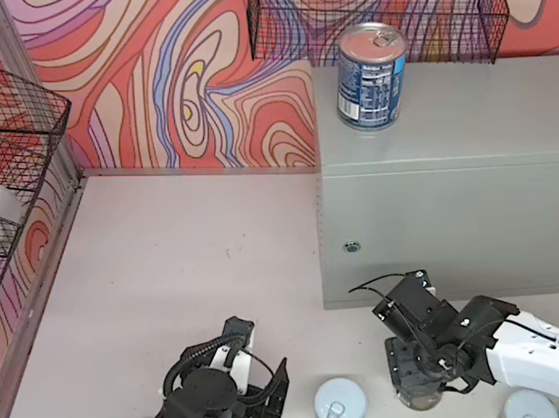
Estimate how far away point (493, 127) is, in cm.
80.9
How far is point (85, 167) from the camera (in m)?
1.26
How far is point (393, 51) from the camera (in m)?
0.74
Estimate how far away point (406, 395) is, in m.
0.88
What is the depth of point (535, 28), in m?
1.07
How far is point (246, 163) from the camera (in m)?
1.27
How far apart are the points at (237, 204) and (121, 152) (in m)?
0.26
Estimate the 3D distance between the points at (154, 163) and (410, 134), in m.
0.66
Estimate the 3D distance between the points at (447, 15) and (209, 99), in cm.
47.1
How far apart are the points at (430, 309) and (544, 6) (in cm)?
64.9
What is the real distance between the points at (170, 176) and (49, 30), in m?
0.37
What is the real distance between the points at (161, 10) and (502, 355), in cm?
80.5
